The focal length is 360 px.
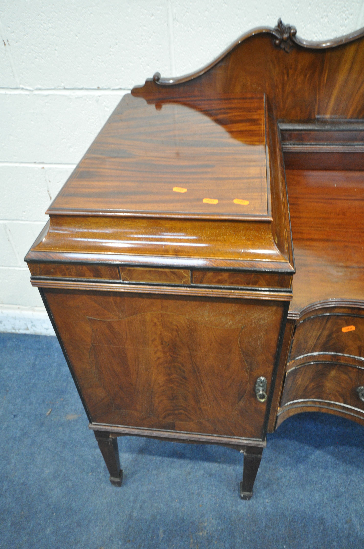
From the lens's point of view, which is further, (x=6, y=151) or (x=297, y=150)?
(x=6, y=151)

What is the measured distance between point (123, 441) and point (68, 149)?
2.79 ft

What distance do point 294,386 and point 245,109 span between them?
57 cm

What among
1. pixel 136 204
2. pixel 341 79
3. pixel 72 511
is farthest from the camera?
pixel 72 511

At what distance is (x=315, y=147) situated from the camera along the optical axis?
2.59 ft

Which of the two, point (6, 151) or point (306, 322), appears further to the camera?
point (6, 151)

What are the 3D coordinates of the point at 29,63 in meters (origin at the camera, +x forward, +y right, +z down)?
(0.89, -0.37, -0.52)

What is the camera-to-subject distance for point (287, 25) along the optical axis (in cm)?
69

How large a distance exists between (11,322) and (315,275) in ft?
3.89

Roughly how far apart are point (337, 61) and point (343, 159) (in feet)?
0.64

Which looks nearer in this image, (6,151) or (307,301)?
(307,301)

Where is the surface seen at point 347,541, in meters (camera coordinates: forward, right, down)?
(0.85, 0.39, 0.62)

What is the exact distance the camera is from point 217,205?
0.50 meters

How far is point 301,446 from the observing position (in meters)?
1.03

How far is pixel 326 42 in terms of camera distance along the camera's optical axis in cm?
70

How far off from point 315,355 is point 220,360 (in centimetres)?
22

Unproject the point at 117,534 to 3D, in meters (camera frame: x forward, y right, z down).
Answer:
(0.88, -0.16, 0.63)

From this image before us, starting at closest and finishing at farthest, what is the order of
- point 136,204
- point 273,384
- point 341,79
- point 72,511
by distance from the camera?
point 136,204 → point 273,384 → point 341,79 → point 72,511

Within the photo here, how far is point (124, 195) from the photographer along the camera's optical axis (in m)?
0.53

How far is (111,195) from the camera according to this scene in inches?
21.0

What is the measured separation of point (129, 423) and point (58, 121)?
0.77 metres

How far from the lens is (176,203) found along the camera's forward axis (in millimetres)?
511

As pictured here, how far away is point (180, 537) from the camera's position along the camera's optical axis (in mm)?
872
